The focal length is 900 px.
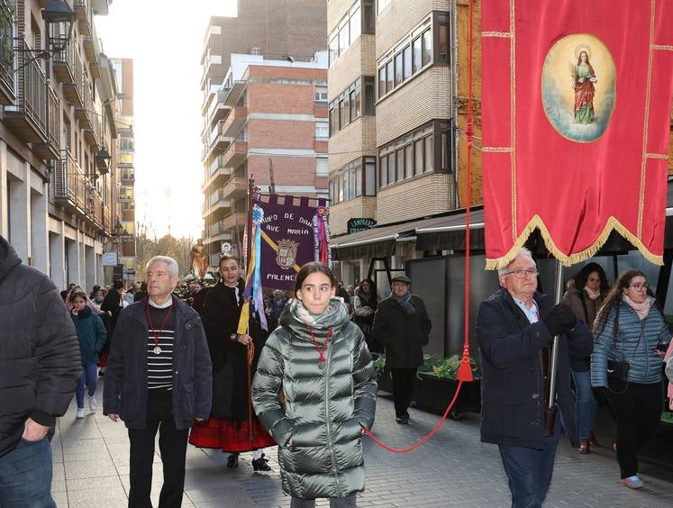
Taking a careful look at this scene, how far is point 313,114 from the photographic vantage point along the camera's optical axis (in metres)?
66.9

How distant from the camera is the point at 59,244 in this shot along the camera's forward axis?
2807 cm

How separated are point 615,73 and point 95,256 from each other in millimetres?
43376

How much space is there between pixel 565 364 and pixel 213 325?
392cm

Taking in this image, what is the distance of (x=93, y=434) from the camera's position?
438 inches

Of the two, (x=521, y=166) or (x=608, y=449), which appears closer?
(x=521, y=166)

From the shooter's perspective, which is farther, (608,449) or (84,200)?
(84,200)

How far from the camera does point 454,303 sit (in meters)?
14.1

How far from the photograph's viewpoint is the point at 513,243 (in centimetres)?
593

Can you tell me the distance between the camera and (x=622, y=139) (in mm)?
6375

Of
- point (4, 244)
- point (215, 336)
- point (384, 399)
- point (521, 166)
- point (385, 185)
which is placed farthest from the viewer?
point (385, 185)

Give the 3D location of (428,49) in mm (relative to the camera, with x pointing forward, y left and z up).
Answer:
(26571, -2712, 6037)

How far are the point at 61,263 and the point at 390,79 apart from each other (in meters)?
12.2

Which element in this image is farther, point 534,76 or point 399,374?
point 399,374

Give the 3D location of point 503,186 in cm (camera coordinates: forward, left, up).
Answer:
(601, -111, 45)

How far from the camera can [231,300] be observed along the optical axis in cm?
857

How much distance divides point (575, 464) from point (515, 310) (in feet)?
12.9

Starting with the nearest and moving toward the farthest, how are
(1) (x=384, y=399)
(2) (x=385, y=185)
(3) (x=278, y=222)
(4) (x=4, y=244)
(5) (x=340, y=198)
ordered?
(4) (x=4, y=244)
(3) (x=278, y=222)
(1) (x=384, y=399)
(2) (x=385, y=185)
(5) (x=340, y=198)

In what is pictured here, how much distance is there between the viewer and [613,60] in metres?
6.37

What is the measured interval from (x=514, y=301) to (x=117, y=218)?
64.5 metres

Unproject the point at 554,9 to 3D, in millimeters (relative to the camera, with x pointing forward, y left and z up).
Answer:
(6243, -1518, 1702)

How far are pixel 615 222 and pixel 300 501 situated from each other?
10.0 feet

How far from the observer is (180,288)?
2474cm
